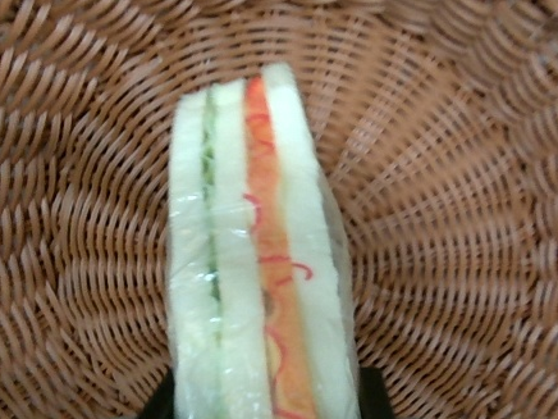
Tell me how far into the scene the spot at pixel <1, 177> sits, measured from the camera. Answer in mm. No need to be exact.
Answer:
212
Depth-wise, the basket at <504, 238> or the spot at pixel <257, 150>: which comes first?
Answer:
spot at pixel <257, 150>
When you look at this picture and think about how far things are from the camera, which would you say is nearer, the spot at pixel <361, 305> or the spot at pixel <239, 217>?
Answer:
spot at pixel <239, 217>
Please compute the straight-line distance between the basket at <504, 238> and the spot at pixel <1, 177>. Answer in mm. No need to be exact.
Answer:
212
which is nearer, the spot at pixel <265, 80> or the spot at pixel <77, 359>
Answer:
spot at pixel <265, 80>
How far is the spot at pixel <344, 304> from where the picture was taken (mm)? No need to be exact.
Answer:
150
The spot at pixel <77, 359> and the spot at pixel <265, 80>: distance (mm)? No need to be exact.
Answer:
162
